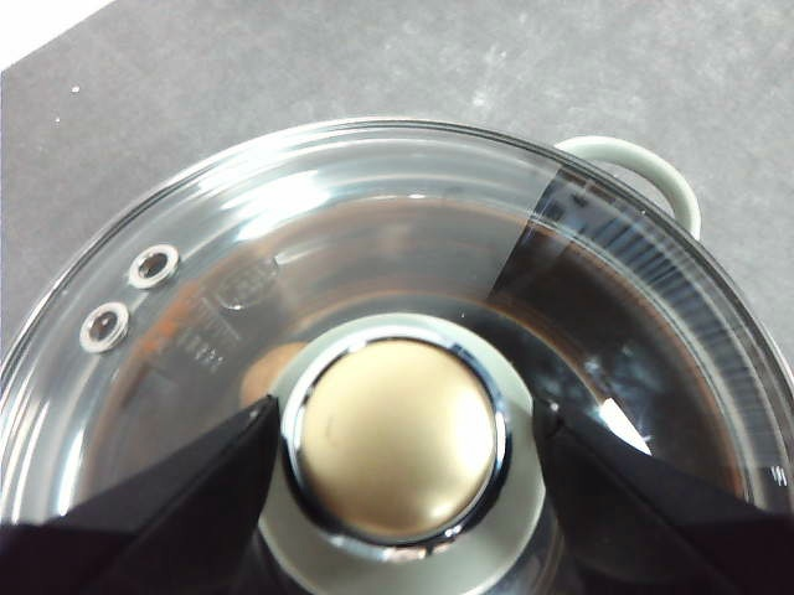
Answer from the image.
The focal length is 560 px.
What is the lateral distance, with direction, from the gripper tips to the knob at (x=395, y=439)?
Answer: Left by 0.002 meters
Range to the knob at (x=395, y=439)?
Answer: Around 0.119 meters
